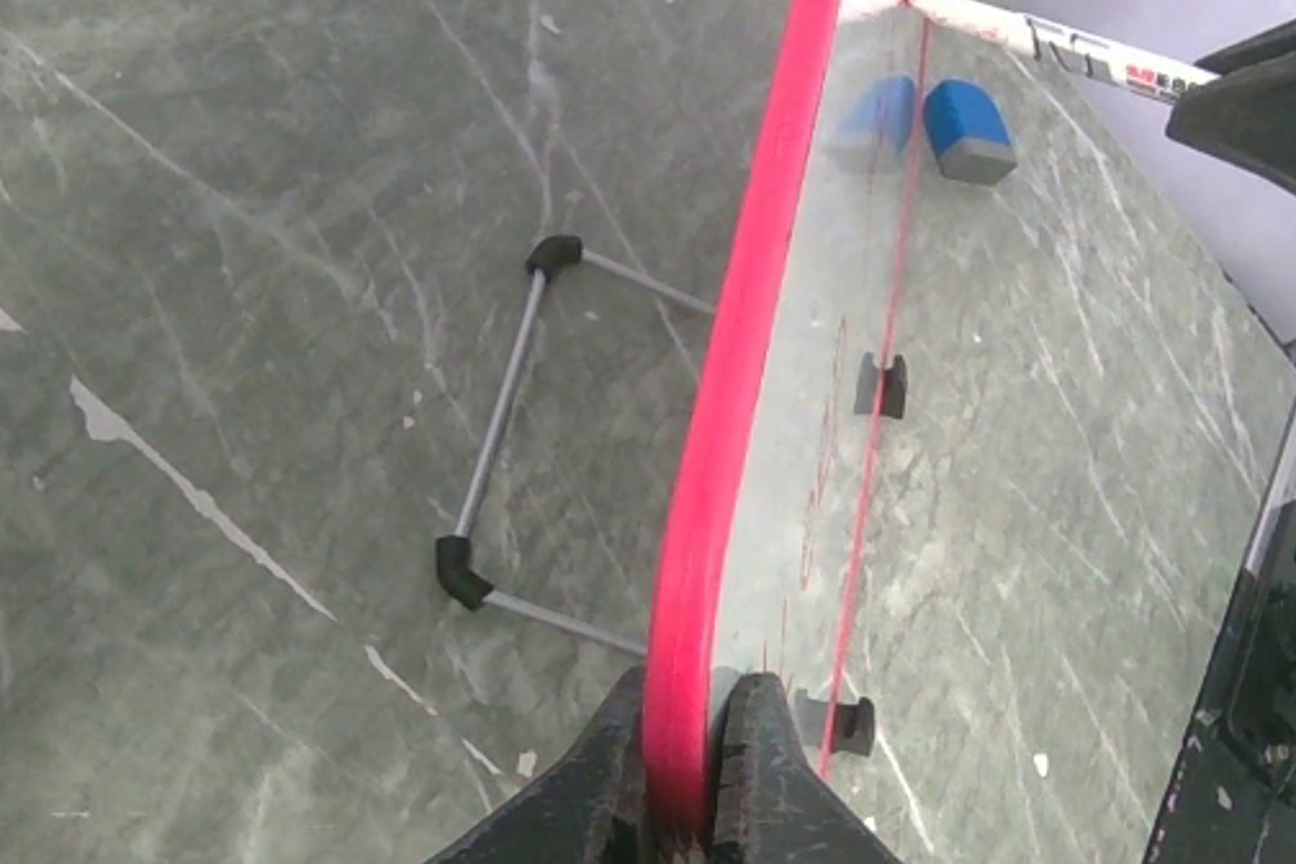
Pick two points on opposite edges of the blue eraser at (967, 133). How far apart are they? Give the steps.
Actual size ≈ 5.7 cm
Endpoints: (946, 80), (987, 183)
Size in the image = √((987 − 946)² + (183 − 80)²) = 111 px
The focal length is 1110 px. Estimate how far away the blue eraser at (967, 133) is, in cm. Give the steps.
Distance from the camera = focal length × actual size / size in the image = 1110 × 5.7 / 111 = 57.0 cm
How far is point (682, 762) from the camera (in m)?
0.108
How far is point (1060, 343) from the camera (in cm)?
60.3
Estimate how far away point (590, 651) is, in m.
0.380
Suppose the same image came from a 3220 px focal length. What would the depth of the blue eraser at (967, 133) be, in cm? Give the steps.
Distance from the camera = focal length × actual size / size in the image = 3220 × 5.7 / 111 = 165.4 cm
